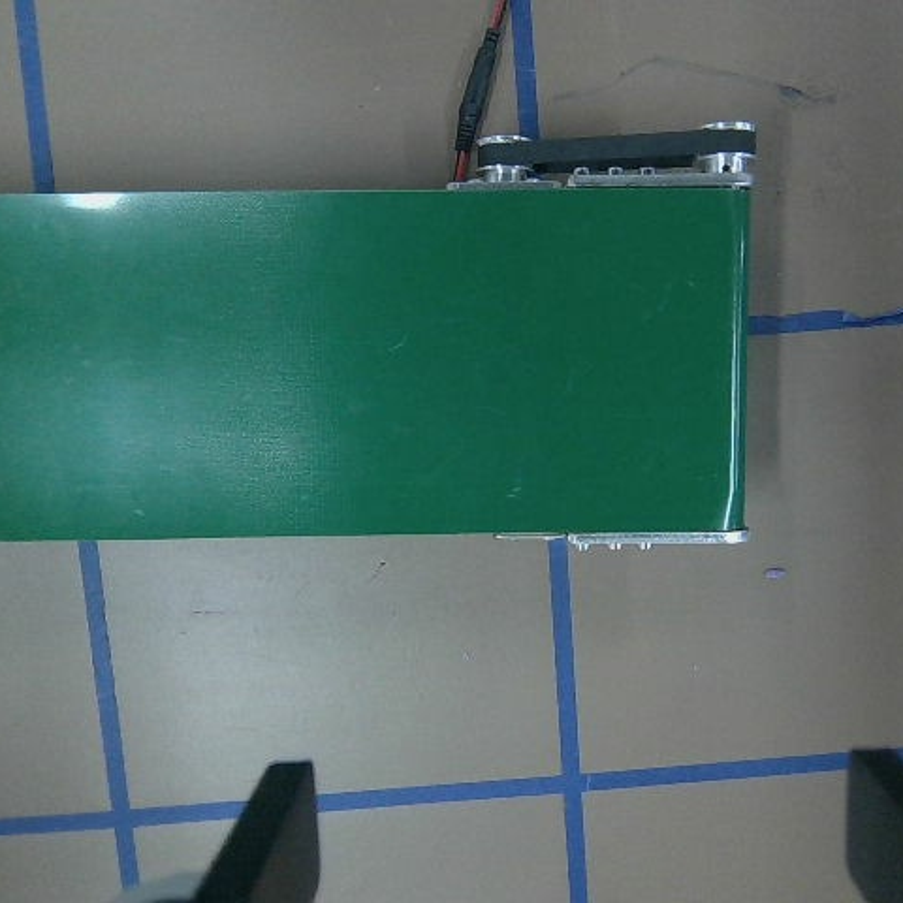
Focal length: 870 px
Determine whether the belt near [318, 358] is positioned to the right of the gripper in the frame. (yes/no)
No.

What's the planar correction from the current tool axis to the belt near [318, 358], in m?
Left: 0.096 metres, up: 0.078 metres.

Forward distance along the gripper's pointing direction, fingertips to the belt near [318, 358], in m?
0.224 metres.

